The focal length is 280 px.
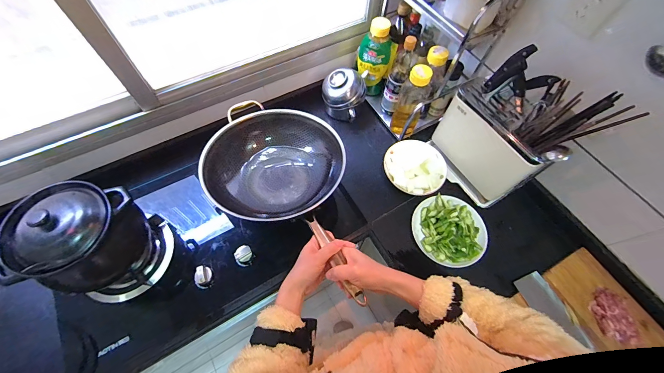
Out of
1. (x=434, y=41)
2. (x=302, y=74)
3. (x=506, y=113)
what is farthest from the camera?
(x=302, y=74)

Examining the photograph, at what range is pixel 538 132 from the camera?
0.60 meters

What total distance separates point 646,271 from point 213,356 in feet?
5.23

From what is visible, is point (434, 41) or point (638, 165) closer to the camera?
point (638, 165)

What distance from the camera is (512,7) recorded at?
0.62 m

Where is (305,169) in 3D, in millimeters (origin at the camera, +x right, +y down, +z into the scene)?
(-69, -43, 728)

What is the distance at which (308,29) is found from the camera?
0.93m

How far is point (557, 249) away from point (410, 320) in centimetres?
55.8

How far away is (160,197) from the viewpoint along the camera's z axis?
1.13 metres

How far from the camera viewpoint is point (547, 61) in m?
0.70

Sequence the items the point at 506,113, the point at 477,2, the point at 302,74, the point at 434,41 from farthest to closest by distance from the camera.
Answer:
1. the point at 302,74
2. the point at 434,41
3. the point at 506,113
4. the point at 477,2

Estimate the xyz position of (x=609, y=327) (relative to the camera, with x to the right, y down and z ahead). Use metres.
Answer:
(0.641, 0.327, 0.647)

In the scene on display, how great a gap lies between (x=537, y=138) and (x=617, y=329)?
0.48 m

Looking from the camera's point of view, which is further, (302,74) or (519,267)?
(302,74)

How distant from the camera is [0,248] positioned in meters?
0.50

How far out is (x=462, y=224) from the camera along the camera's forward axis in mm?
736

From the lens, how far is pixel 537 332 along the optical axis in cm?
34.5

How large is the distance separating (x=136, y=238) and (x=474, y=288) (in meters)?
0.74

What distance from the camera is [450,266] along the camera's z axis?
71.2cm

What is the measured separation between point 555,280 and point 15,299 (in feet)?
4.29

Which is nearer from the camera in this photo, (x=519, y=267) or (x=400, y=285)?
(x=400, y=285)

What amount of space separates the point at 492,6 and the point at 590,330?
777 millimetres

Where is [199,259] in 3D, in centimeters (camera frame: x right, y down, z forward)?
(-33.4, 18.5, 70.6)
